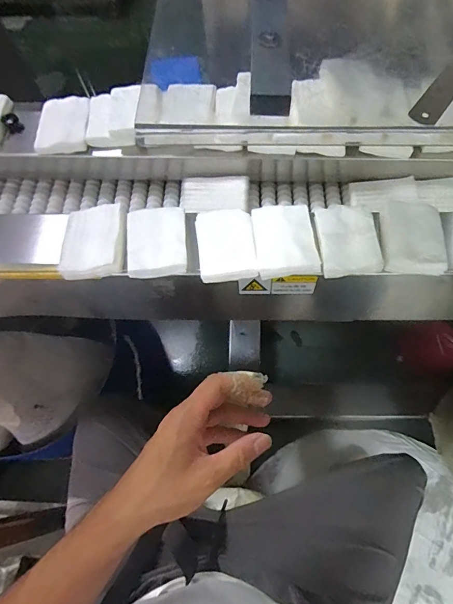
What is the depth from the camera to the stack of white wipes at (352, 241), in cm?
46.2
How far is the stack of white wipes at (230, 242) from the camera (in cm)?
46.3
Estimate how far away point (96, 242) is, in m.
0.451
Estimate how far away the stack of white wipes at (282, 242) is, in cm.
46.5
